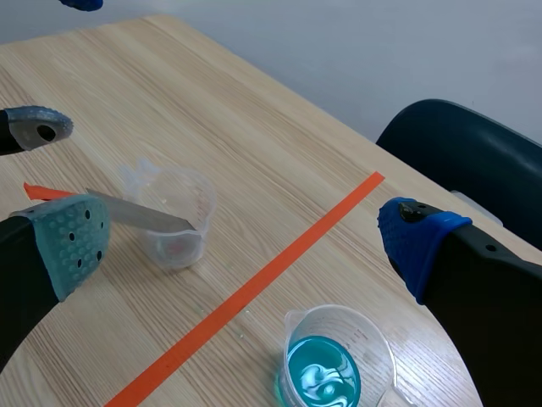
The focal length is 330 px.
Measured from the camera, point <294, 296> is 15 in away.
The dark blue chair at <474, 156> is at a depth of 23 in.
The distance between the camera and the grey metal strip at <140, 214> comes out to 13 in.
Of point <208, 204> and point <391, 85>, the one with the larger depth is point <391, 85>.
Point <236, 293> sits 15 in from the camera.
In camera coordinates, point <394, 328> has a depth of 15 in.
